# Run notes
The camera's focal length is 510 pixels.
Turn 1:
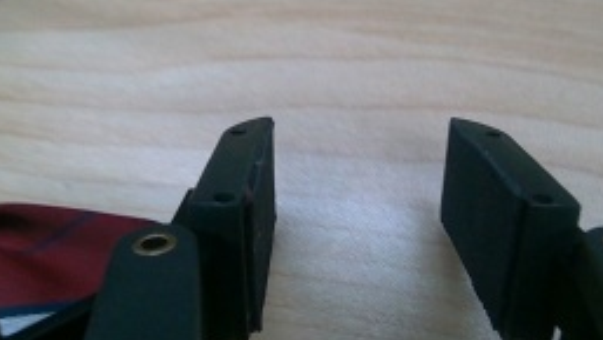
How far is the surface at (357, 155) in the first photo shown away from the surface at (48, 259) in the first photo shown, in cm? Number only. 7.1
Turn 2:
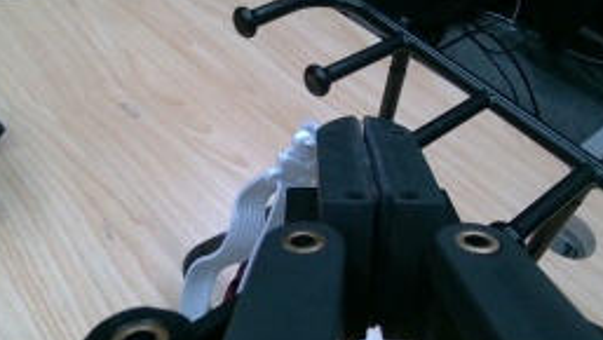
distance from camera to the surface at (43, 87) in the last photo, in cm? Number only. 44.9
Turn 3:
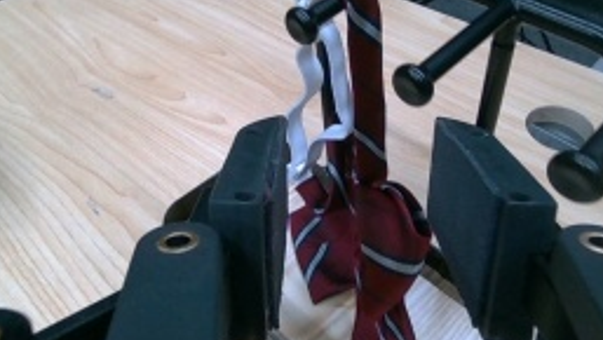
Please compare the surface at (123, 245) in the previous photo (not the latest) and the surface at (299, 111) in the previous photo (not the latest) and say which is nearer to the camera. surface at (123, 245) in the previous photo (not the latest)
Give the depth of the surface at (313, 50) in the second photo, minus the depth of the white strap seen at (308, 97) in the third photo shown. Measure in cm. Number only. 30.7
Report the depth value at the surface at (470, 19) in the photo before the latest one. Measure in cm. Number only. 185.0
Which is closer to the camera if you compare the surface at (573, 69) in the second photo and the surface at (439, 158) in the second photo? surface at (439, 158) in the second photo
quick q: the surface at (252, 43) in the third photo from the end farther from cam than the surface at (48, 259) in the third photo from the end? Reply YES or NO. YES
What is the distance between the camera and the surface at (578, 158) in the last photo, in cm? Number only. 11.1
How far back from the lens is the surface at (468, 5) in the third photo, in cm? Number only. 162.3
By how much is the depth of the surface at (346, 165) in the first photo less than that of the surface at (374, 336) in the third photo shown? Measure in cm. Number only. 13.2
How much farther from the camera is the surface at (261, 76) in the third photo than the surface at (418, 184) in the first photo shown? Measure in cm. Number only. 32.0
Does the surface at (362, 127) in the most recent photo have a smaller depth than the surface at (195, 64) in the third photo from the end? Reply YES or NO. NO
